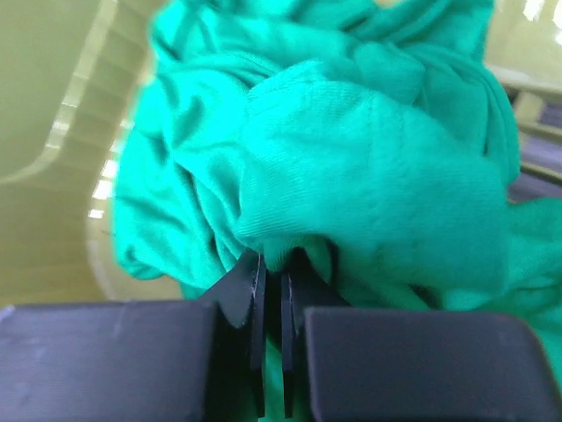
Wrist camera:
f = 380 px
1. How far is point [480, 211] from where the picture was taken, in cm?
11.3cm
2. Please tell me whether point [243, 296] or point [548, 302] is farther from the camera.
point [548, 302]
3. Point [238, 229] nearer to the lens than point [208, 239]? Return a boolean.
true
4. How much distance separates the camera from point [426, 94], in cm?
16.0cm
5. Looking at this photo, what's the depth of point [130, 243], in cm?
17.9cm
